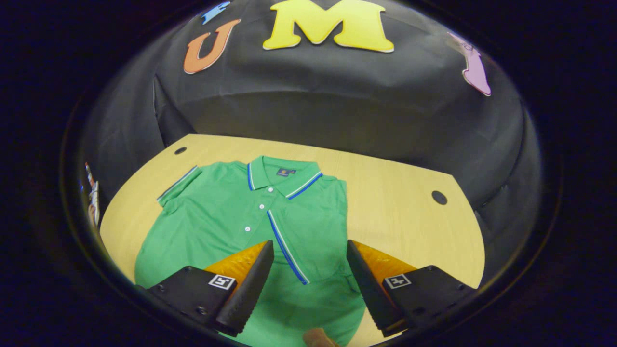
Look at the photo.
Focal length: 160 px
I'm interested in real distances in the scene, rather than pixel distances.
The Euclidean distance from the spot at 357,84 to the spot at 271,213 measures 381 mm.
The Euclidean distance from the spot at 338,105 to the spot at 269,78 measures 213 mm.
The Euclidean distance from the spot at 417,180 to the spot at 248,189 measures 432 mm.
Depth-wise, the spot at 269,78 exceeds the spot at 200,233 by 143 mm.
